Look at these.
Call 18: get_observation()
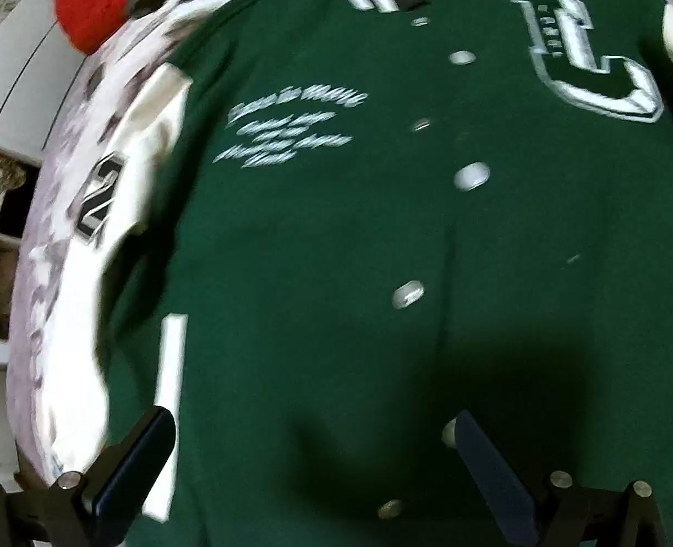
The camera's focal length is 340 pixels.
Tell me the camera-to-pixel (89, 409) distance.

about 22.6 centimetres

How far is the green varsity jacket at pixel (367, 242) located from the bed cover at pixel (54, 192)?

about 68.0 centimetres

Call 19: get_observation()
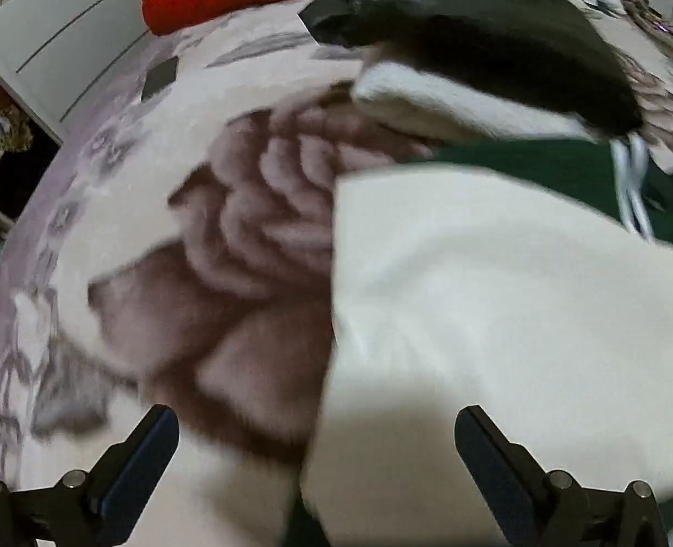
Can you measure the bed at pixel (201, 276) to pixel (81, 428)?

about 18.5 centimetres

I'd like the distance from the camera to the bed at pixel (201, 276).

about 25.5 centimetres

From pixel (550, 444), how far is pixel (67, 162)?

about 76.1 centimetres

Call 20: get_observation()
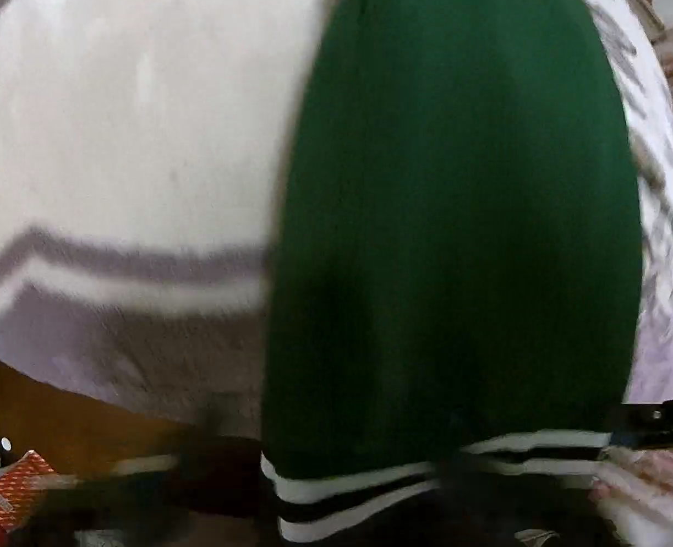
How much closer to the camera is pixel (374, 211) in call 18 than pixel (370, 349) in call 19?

2.5 centimetres

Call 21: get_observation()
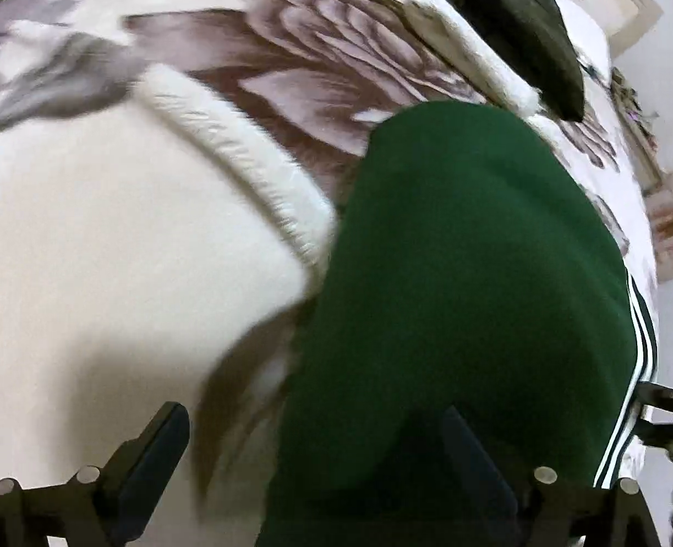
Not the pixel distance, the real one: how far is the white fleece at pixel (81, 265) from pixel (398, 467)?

about 18.2 centimetres

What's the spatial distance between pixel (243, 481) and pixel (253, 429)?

about 3.0 centimetres

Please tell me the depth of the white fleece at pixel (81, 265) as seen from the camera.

about 14.5 centimetres

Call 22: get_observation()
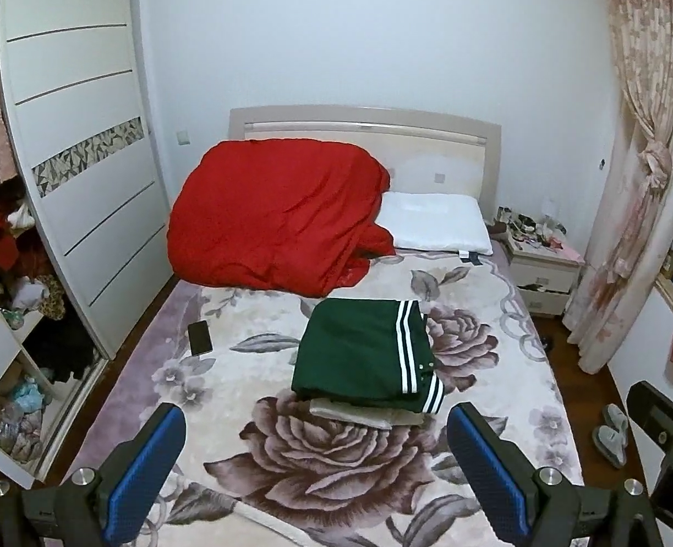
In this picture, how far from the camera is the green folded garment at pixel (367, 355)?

about 71.7 centimetres

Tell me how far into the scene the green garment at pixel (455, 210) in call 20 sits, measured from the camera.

about 14.2 centimetres

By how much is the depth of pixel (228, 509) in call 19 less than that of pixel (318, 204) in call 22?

103.3 centimetres

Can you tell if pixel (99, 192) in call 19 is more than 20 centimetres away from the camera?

yep

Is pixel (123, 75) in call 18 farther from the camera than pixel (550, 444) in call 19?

yep

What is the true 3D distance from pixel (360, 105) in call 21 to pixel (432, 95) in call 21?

about 10.3 centimetres

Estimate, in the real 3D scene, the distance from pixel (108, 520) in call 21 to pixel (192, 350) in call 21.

about 11.1 centimetres

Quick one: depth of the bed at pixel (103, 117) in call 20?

about 13.3 centimetres

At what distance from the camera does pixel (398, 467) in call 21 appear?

about 10.3 centimetres

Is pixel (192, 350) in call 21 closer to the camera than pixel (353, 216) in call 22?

yep

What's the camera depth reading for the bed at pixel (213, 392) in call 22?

about 79.4 centimetres

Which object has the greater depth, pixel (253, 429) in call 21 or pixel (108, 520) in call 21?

pixel (253, 429) in call 21

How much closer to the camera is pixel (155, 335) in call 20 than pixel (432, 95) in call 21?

15.5 centimetres

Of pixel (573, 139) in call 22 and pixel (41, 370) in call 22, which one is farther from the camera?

pixel (573, 139) in call 22

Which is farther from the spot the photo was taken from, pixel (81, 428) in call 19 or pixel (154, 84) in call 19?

pixel (154, 84) in call 19

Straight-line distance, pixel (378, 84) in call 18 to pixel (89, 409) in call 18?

about 34.7 centimetres

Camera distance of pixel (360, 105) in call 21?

about 24.7 centimetres

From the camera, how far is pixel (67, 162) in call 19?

about 45.5 centimetres

